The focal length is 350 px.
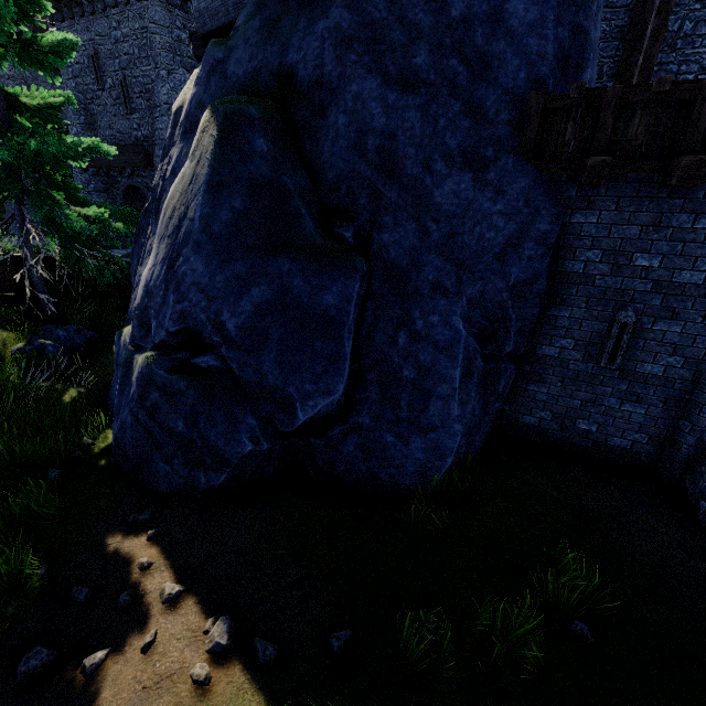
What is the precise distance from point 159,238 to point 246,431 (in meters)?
3.66

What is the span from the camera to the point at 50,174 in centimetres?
952

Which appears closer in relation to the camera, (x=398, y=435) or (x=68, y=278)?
(x=398, y=435)

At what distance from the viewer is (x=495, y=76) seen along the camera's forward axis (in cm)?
529

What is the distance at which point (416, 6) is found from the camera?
5.41 m

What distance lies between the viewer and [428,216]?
545 centimetres

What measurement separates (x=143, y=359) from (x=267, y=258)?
101 inches

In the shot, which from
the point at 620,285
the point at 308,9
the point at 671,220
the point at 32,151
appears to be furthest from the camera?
the point at 32,151

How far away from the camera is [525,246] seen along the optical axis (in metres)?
5.48

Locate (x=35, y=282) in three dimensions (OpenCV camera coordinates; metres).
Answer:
(-8.98, -1.98, 9.99)

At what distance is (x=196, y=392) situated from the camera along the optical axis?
214 inches

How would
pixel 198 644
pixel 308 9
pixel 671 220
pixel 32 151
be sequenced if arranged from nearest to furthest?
pixel 198 644 → pixel 671 220 → pixel 308 9 → pixel 32 151

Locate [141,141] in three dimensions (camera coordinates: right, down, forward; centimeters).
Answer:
(-1349, -1349, 2255)

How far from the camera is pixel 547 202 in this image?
17.9 feet

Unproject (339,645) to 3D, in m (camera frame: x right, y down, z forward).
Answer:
(-0.15, 3.15, 3.80)

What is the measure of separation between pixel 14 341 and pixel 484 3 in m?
12.3

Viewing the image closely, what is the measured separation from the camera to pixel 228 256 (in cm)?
535

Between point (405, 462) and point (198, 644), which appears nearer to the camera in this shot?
point (198, 644)

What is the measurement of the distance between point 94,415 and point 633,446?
35.8 feet

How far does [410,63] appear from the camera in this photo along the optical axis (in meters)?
5.44

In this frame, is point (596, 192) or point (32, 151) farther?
point (32, 151)

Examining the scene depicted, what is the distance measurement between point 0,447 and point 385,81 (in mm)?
9001

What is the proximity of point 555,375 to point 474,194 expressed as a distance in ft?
11.6
